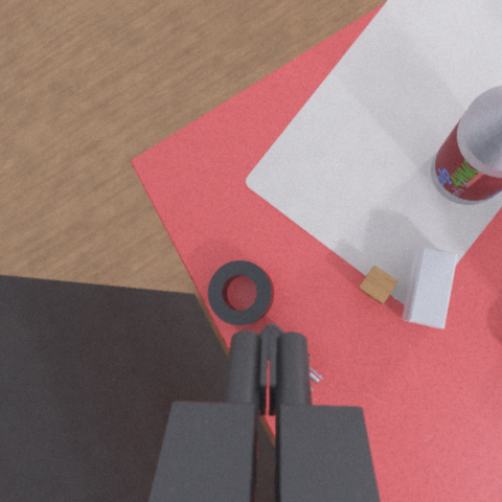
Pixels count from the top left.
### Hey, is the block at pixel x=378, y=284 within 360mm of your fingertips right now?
Yes

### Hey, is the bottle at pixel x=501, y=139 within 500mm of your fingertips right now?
Yes

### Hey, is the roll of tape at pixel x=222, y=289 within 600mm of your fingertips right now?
Yes

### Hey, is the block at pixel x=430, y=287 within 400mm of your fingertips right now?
Yes

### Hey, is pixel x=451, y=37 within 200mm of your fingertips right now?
No

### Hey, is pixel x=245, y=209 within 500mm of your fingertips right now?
Yes

